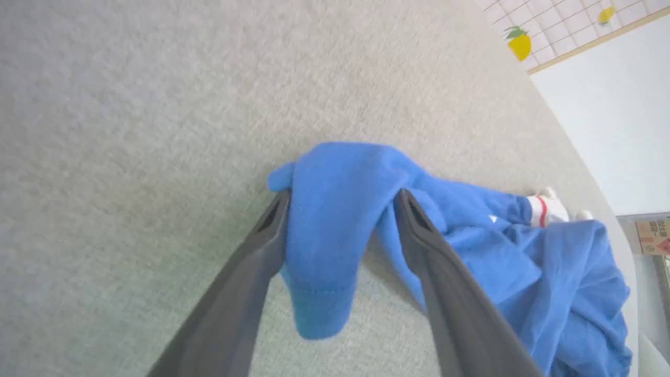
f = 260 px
Answer this for the image: point column 225, row 144 closer to the camera than the garment near column 470, row 246? (yes/no)
=> Yes
Tell me whether point column 239, row 43 is closer to the camera than point column 437, row 144. (yes/no)
=> Yes
Would you say point column 345, row 108 lies more than 120 mm from where the camera is? (yes/no)
=> Yes
From where this photo was taken, how far away is point column 415, row 352?
=> ~168 mm
Point column 123, row 339 — depth?
=> ~105 mm
What's the camera's distance to point column 169, row 270?
=> ~114 mm
Find the real distance, not the image one, between point column 123, row 339 and the garment near column 470, row 246.
=> ~190 mm
